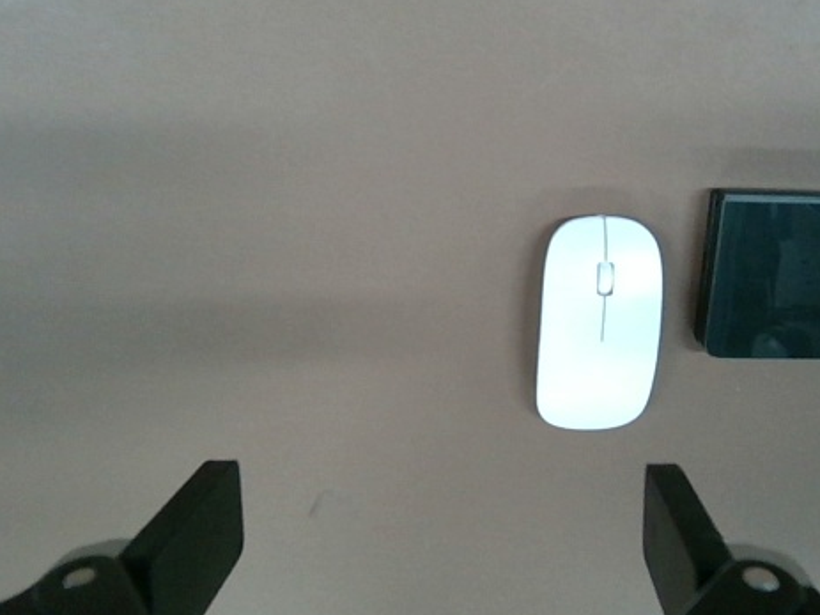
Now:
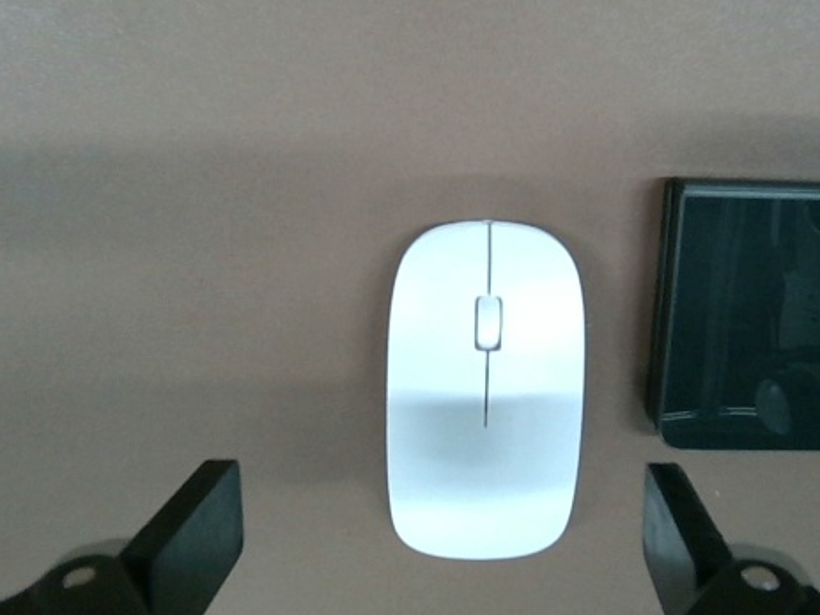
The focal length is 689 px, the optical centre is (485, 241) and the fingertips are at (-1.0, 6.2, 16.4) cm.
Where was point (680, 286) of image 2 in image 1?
[720, 258]
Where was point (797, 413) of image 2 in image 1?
[791, 349]
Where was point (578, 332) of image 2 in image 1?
[658, 286]
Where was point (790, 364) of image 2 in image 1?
[785, 322]
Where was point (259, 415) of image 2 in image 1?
[451, 334]
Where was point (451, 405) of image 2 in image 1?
[581, 328]
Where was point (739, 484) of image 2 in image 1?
[753, 383]
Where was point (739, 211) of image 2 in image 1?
[757, 211]
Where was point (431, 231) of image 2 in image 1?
[568, 222]
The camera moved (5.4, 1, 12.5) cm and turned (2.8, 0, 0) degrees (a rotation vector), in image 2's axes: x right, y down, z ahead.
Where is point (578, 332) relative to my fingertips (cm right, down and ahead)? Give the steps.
Match in image 1: (658, 286)
Lens distortion: small
Corrected for the turn = (658, 286) rotated by (-2.8, 0, 0) degrees = (659, 320)
Disparity in x = 659 - 578 = 81 px
Pixels from centre = 659 - 485 = 174 px
Depth = (focal length · move right - pixels from centre · move ahead) / disparity = (689 · 5.4 - 174 · 12.5) / 81 = (3720.6 - 2175) / 81 = 1545.6 / 81 = 19.1 cm
Right of the camera = (x - centre x) · depth / focal length = (578 - 485) · 19.1 / 689 = 2.6 cm
Down from the camera = (y - centre y) · depth / focal length = (332 - 241) · 19.1 / 689 = 2.5 cm
From the fingertips = (right, down, depth) - fingertips = (2.6, 2.5, 19.1) - (-1.0, 6.2, 16.4) = (3.6, -3.7, 2.7) cm
Between the fingers? no
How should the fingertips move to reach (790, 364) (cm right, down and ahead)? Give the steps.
Match in image 1: (785, 322)
Lens distortion: small
Corrected for the turn = (785, 322) rotated by (-2.8, 0, 0) degrees = (787, 356)
Disparity in y = 356 - 364 = -8 px, too small to triangulate
Depth ≈ 20.7 cm
Right of the camera = (x - centre x) · depth / focal length = (790 - 485) · 20.7 / 689 = 9.2 cm
Down from the camera = (y - centre y) · depth / focal length = (364 - 241) · 20.7 / 689 = 3.7 cm
From the fingertips = (right, down, depth) - fingertips = (9.2, 3.7, 20.7) - (-1.0, 6.2, 16.4) = (10.2, -2.5, 4.3) cm
Between the fingers? no
